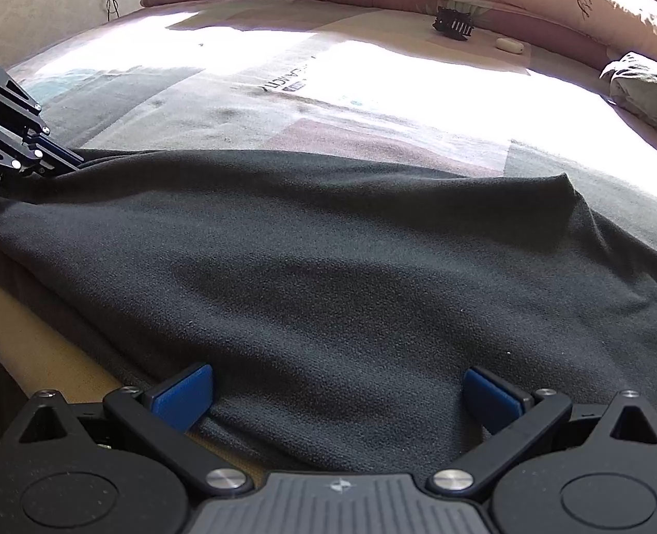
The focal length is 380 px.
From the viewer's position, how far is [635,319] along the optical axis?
160 mm

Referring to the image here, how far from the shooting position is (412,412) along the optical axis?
133 mm

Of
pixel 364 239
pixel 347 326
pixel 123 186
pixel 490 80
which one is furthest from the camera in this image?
pixel 490 80

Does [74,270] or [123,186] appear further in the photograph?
[123,186]

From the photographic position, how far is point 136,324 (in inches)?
5.97

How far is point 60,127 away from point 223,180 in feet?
0.92

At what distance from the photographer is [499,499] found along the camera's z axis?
0.05m

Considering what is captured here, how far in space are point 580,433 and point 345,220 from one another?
0.503 feet

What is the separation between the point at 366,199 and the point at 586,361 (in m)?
0.14

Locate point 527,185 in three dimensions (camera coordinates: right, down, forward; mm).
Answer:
(119, -50, 206)

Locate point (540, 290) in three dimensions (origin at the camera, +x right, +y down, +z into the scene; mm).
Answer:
(107, 11, 174)

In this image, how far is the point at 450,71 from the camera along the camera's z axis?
42.3cm

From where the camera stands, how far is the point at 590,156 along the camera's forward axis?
0.30 metres

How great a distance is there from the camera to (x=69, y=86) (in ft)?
1.45

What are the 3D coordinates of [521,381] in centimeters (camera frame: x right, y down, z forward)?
(8.0, 4.7, 14.2)

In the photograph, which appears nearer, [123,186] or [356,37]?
[123,186]

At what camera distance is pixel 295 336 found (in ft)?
0.51

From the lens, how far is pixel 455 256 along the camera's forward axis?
18.6 cm

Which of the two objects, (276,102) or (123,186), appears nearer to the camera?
(123,186)

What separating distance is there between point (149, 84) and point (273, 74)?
15.0cm

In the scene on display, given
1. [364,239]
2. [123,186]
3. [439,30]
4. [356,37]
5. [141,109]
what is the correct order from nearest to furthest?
[364,239] → [123,186] → [141,109] → [356,37] → [439,30]

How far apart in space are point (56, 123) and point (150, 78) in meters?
0.13

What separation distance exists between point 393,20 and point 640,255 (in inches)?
25.70
